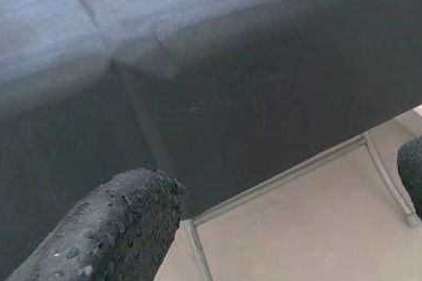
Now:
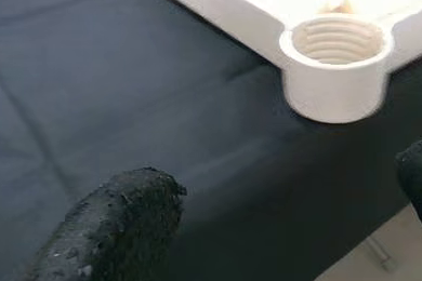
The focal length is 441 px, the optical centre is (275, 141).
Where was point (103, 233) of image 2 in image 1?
on the gripper
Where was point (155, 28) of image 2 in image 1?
out of view
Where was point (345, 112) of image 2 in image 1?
out of view
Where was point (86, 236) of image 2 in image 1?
on the gripper
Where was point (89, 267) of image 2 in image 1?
on the gripper
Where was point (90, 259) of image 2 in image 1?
on the gripper
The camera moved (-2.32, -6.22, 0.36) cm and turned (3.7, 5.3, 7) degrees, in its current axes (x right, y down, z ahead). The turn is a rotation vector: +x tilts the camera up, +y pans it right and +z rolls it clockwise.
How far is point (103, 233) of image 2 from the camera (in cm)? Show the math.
In image 1: it moves with the camera, so can't triangulate
Depth by eye ≈ 6.8 cm
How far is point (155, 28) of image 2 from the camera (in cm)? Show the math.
In image 1: out of view, so can't triangulate
Depth by eye ≈ 31.7 cm
